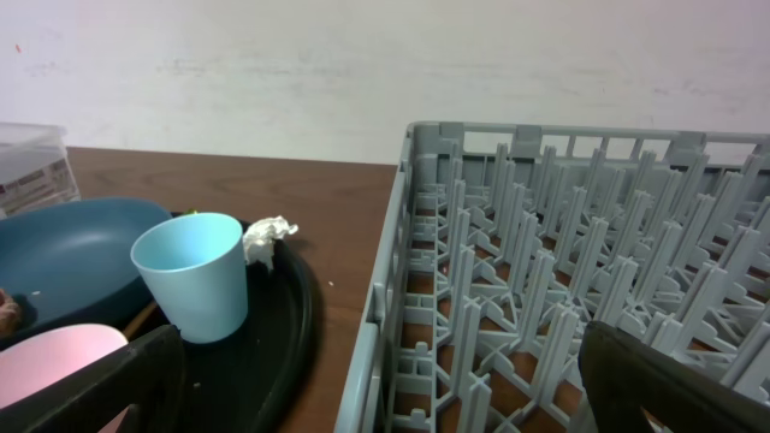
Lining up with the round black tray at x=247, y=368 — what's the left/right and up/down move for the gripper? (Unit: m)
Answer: left by 0.101, down by 0.155
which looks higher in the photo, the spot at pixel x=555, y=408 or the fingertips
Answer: the fingertips
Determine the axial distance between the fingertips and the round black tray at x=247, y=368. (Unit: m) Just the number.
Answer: 0.145
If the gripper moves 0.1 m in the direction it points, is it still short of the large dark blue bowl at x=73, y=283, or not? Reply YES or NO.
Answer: YES
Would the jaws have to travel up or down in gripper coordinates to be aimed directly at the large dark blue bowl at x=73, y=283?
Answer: down
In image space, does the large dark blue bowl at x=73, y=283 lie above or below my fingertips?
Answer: above
